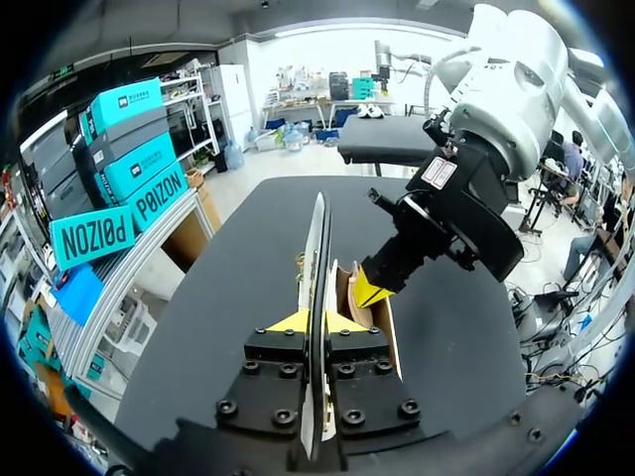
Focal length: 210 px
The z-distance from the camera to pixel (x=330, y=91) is 372 cm.
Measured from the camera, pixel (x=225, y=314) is 34 cm away.
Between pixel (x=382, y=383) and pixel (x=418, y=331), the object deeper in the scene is pixel (x=418, y=331).
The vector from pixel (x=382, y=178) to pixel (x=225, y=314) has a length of 63 cm.
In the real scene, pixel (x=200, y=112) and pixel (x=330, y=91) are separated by 268 cm, point to point.
